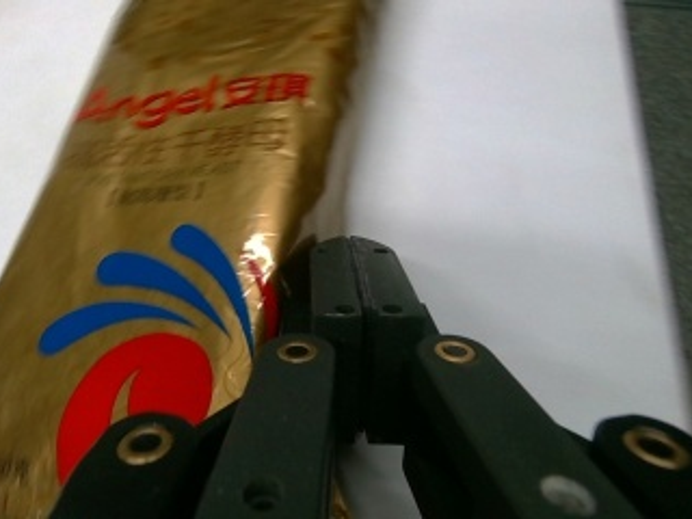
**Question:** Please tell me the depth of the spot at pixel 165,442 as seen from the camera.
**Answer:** Roughly 0.056 metres from the viewpoint.

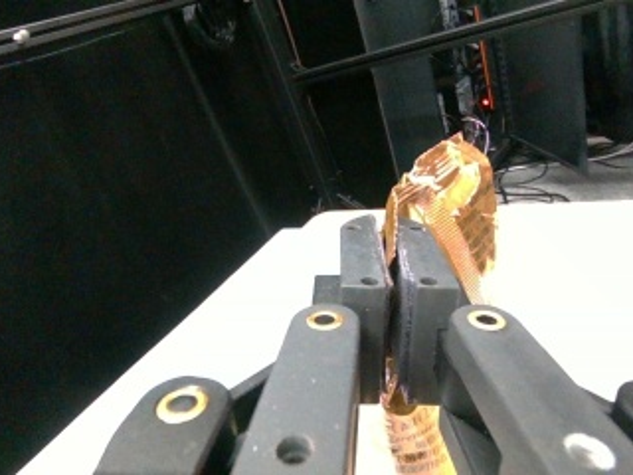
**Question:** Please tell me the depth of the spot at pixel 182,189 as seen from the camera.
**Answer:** Roughly 1.227 metres from the viewpoint.

